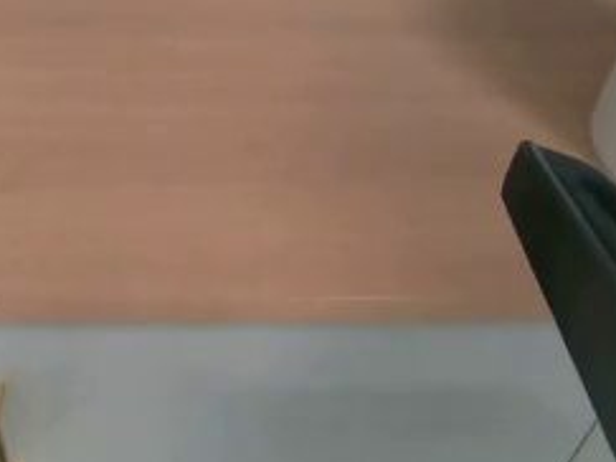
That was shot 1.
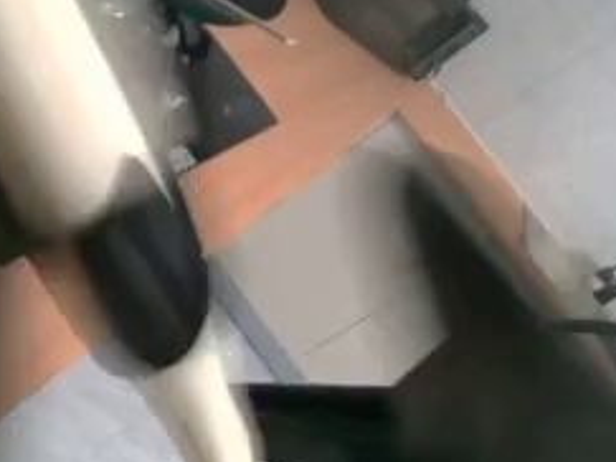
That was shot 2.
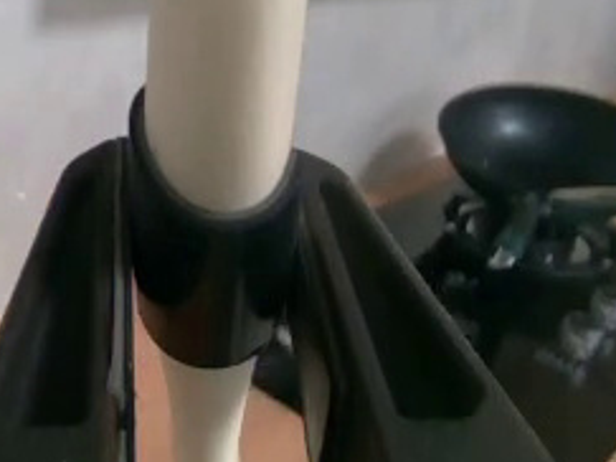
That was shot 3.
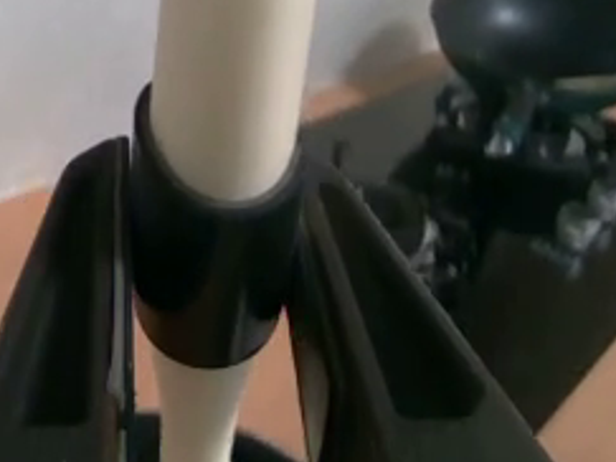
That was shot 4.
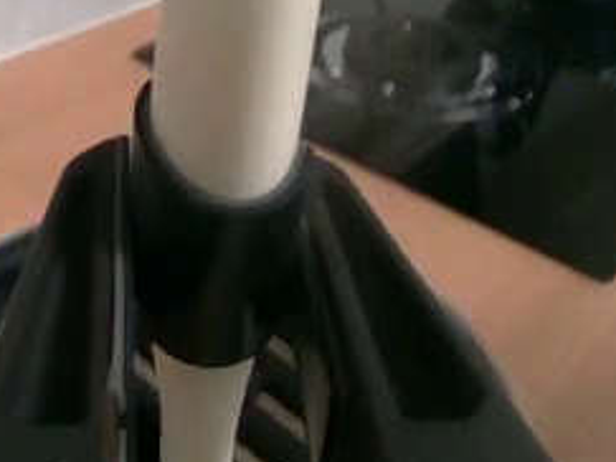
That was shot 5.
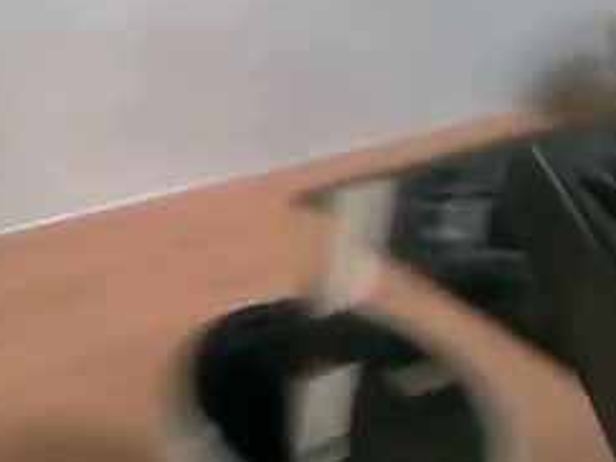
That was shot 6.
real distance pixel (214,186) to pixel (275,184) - 2.9 inches
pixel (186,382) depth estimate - 13.1 inches
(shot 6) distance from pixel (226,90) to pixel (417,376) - 21.2 inches
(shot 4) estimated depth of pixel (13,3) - 25.4 inches
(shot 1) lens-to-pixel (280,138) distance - 18.4 inches
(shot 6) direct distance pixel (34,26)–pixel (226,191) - 12.1 inches
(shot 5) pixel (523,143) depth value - 24.5 inches
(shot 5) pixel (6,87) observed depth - 24.6 inches
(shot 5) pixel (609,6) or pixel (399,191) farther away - Pixel (609,6)
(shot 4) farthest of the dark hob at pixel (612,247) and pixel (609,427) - The dark hob at pixel (612,247)
